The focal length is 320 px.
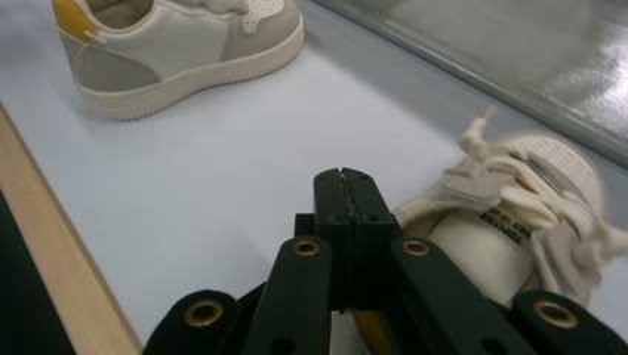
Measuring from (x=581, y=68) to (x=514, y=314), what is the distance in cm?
28.7

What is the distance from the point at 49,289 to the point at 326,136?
0.552ft

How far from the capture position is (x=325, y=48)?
26.5cm

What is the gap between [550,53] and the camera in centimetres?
26.3

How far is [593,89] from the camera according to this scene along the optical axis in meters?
0.237

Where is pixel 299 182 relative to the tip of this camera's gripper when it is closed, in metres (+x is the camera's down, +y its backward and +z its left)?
(-0.003, -0.073, 0.017)

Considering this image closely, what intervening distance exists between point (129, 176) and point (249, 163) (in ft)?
0.227

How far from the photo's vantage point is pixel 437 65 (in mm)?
254

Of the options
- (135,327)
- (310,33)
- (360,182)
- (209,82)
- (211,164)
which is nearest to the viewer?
(360,182)

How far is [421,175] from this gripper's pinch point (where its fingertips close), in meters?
0.095

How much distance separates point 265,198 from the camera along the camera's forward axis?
0.585 feet

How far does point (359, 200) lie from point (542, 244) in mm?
57

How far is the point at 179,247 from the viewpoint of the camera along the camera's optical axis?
0.161 m

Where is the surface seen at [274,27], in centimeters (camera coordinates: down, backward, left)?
(-10.4, -22.3, 2.7)

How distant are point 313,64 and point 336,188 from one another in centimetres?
18.4

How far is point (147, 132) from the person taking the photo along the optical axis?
0.675 ft

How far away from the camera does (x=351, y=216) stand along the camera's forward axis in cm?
8.2

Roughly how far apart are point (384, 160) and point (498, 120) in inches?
3.58

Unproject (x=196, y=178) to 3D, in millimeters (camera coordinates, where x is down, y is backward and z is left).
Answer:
(1, -186, 68)

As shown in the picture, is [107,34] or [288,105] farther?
[288,105]

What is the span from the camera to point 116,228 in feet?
0.546

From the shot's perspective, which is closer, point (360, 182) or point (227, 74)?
point (360, 182)

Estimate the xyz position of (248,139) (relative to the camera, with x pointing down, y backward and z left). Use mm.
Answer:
(-24, -204, 41)

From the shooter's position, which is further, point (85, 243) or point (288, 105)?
point (288, 105)

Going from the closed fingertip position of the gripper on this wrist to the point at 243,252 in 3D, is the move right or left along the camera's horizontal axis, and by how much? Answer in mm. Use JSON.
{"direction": "left", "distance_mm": 44}

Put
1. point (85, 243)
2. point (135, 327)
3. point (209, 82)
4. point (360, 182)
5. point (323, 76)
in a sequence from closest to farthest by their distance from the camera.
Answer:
point (360, 182) < point (135, 327) < point (85, 243) < point (209, 82) < point (323, 76)

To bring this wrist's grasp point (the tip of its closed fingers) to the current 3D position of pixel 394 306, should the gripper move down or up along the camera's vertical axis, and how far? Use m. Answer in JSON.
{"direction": "down", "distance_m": 0.022}
